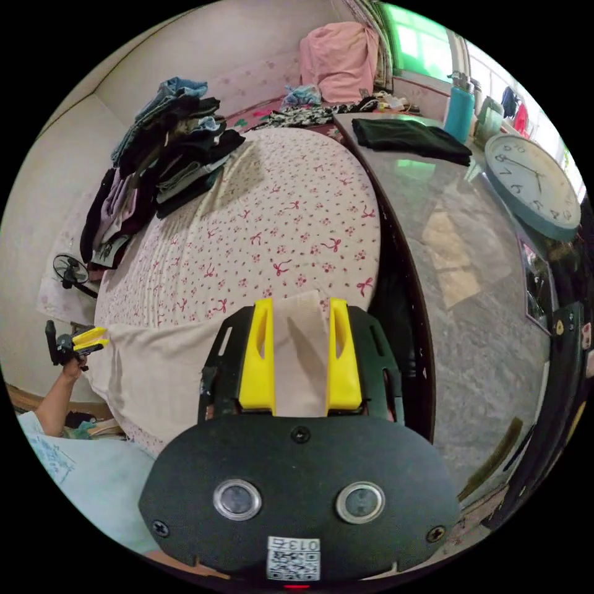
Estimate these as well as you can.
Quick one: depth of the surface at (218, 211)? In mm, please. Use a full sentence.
The surface at (218, 211) lies at roughly 354 mm from the camera.
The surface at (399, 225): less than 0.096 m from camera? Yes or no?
No
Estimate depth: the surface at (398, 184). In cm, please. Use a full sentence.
The estimated depth of the surface at (398, 184) from the camera is 23.0 cm.
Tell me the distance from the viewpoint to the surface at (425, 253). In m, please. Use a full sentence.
The camera is separated from the surface at (425, 253) by 0.187 m.
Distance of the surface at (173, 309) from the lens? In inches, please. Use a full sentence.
The surface at (173, 309) is at a depth of 11.8 in.
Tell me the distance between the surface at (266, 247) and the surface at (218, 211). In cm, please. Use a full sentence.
The direct distance between the surface at (266, 247) and the surface at (218, 211) works out to 19.8 cm.
